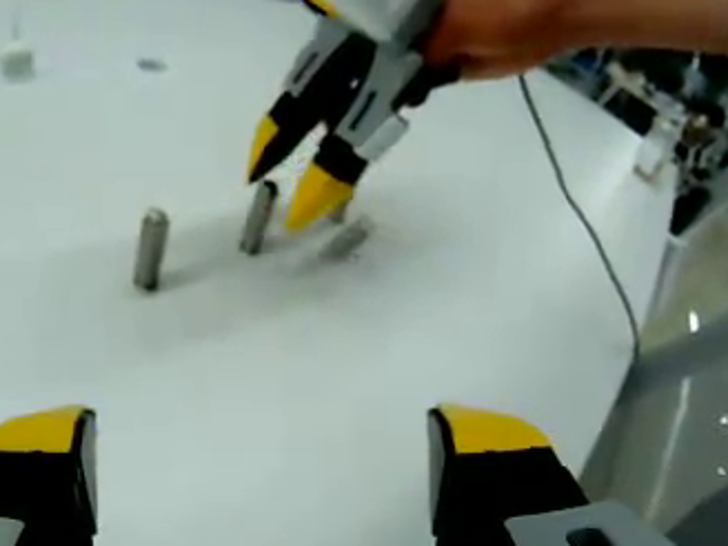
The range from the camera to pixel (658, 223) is 78.1 cm.
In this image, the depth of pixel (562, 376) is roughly 35.9 cm.
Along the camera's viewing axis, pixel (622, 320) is 46.3 cm out.
